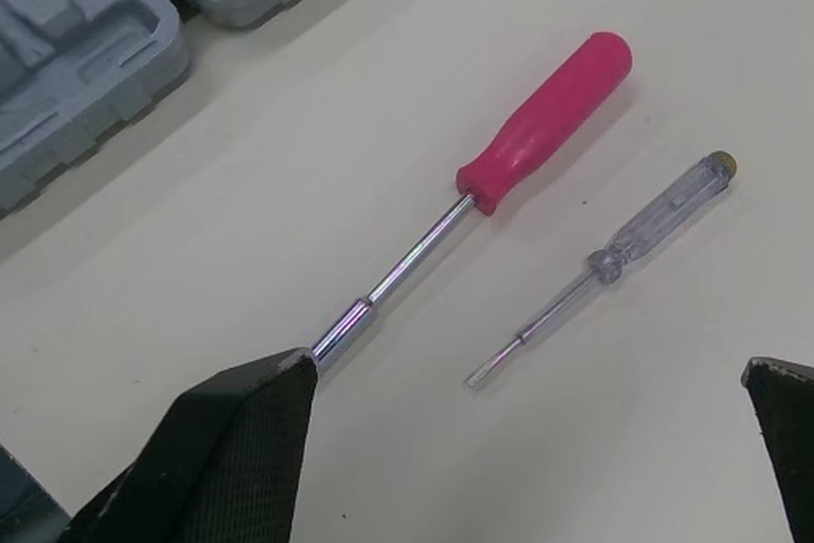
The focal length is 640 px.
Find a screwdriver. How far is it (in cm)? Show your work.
Position in the image: (707, 179)
Endpoints: (466, 384), (732, 158)
Apparent size = sqrt((732 - 466)**2 + (384 - 158)**2) = 349 px
Real size ~ 13.3 cm
Depth = focal length * real size / apparent size = 640 * 13.3 / 349 = 24.4 cm
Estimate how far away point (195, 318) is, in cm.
22.1
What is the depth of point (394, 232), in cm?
23.4
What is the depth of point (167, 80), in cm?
23.0
